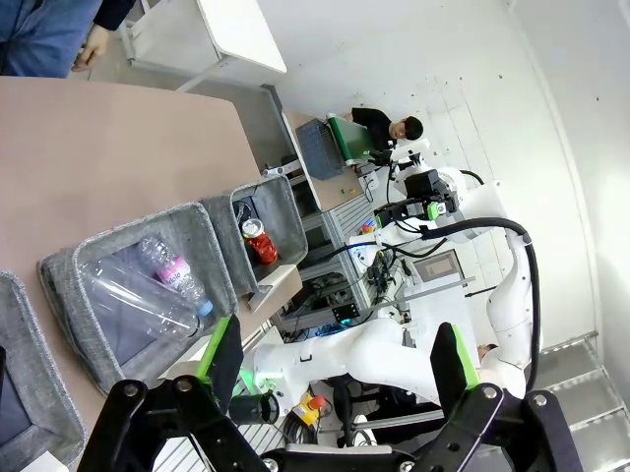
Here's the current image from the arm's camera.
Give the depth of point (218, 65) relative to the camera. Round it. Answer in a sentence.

Point (218, 65) appears at a camera distance of 1.3 m.

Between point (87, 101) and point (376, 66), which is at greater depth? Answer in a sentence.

As for point (87, 101) and point (376, 66), the farther away is point (376, 66).

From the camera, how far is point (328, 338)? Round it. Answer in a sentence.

The camera is separated from point (328, 338) by 0.9 m.

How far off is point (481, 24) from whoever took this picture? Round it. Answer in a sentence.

The camera sees point (481, 24) at a depth of 2.3 m.

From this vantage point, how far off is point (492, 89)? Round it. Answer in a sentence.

From the viewpoint of this photo, point (492, 89) is 2.5 m away.

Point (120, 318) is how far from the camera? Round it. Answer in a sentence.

In this image, the depth of point (120, 318) is roughly 0.5 m.

